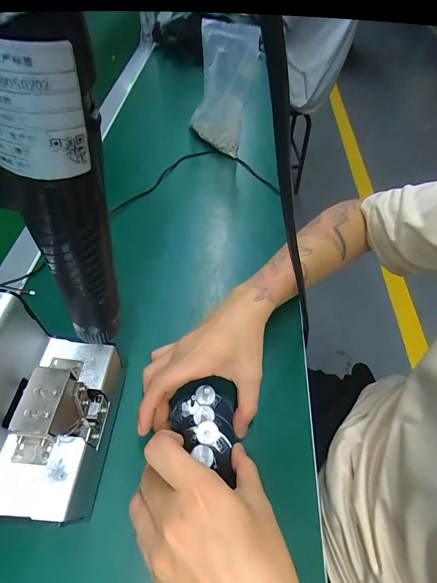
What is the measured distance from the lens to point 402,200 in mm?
342

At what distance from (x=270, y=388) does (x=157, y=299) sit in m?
0.294

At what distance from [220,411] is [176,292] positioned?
0.295 meters

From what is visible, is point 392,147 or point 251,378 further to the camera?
point 392,147

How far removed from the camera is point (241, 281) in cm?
59.0

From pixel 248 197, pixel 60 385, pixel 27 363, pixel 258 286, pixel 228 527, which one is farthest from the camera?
pixel 248 197

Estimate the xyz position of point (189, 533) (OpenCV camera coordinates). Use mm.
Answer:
(-17, 141, 178)

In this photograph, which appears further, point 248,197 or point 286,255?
point 248,197

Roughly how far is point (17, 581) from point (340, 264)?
433 millimetres

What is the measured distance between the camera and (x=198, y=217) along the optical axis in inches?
20.80

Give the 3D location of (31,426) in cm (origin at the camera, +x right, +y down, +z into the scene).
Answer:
(-12.1, 8.7, 19.7)

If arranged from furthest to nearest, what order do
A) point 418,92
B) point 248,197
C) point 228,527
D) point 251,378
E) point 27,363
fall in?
point 418,92
point 248,197
point 251,378
point 27,363
point 228,527

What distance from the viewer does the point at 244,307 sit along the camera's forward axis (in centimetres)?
30.9

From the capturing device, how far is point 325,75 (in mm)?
1220

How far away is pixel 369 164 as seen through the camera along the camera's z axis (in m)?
1.422

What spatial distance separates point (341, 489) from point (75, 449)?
0.970 feet

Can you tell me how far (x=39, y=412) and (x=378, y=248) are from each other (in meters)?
0.383

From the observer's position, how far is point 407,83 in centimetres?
133.3

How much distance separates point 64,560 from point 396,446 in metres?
0.306

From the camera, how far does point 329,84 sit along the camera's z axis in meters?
1.279

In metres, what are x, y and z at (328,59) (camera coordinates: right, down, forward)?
(0.419, -0.885, 1.161)

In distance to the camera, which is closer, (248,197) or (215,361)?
(215,361)

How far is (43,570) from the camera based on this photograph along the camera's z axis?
23.3 centimetres
